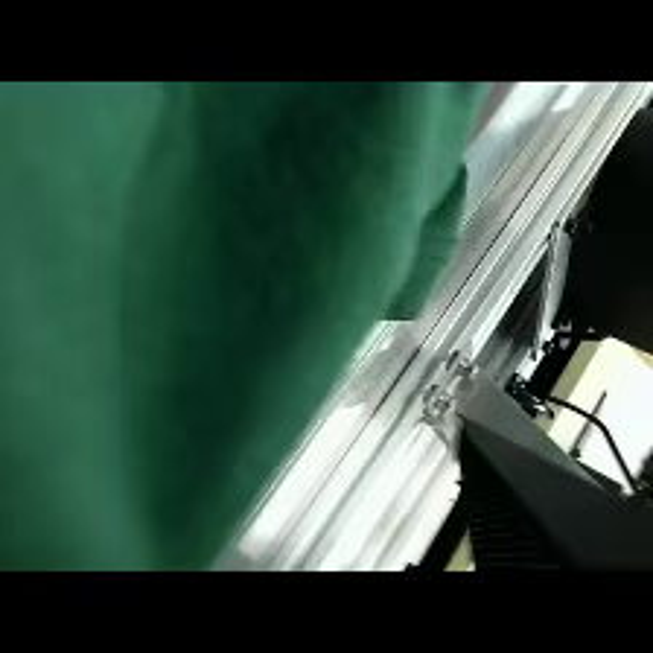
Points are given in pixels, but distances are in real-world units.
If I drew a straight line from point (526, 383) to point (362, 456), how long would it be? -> 197 millimeters
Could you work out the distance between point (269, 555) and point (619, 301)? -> 264 millimeters
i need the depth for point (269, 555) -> 288 millimeters
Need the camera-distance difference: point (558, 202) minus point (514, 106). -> 65 millimeters
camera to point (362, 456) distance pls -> 317 millimeters
